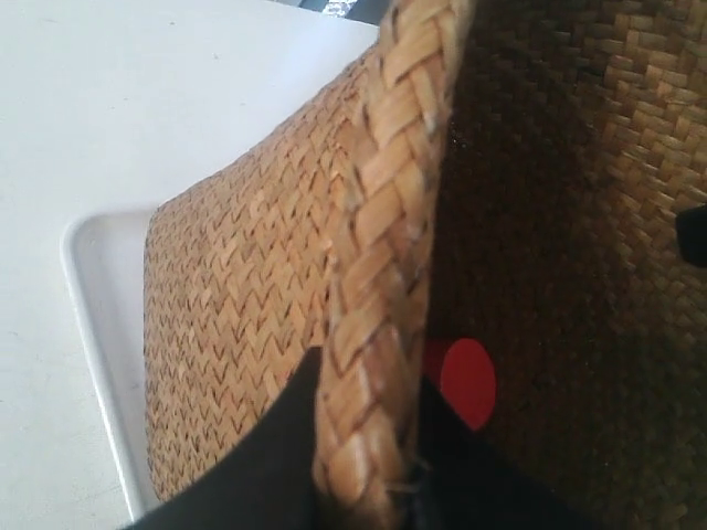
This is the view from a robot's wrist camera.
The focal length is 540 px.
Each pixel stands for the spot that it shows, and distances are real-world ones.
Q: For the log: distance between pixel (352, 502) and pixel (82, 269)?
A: approx 31 cm
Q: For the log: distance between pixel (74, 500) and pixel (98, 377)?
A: approx 6 cm
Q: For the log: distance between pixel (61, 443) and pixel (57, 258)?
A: approx 11 cm
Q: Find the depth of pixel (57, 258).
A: 33 cm from the camera.
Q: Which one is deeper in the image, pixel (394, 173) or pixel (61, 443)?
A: Pixel (61, 443) lies farther out.
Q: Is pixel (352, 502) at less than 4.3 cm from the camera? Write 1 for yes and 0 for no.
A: 0
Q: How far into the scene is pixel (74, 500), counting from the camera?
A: 28 cm, roughly.
